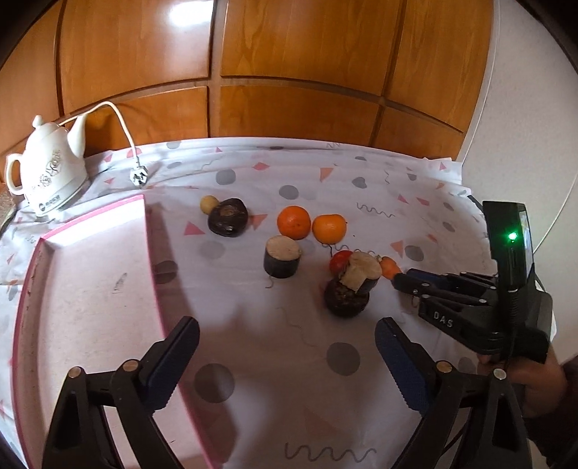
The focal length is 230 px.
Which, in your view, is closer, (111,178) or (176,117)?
(111,178)

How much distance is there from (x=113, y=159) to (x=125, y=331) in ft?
1.29

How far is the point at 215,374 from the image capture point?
0.14 metres

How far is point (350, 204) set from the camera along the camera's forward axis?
1.147ft

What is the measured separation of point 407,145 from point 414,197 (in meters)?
0.24

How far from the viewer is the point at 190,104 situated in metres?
0.38

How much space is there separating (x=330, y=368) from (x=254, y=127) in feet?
1.52

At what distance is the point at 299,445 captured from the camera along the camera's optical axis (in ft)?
0.34

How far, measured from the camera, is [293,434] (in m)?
0.11

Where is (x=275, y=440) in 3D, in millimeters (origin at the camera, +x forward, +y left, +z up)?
(105, 9, -139)

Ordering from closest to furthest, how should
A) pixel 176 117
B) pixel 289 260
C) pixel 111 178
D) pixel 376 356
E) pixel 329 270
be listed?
pixel 376 356
pixel 289 260
pixel 329 270
pixel 111 178
pixel 176 117

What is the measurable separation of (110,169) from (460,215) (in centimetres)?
77.9

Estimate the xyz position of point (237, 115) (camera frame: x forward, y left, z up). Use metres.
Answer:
(0.421, 0.106, 0.254)

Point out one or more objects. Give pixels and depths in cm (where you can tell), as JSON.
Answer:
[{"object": "dark whole root", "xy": [227, 216], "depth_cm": 24.9}, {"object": "pink tray", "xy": [90, 291]}, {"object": "carrot", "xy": [389, 266], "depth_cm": 23.8}, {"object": "white kettle", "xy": [50, 173]}]

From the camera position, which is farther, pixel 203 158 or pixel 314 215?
pixel 203 158

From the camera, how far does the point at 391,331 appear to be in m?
0.09

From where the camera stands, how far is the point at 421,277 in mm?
214

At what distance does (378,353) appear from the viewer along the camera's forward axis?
6.55 inches
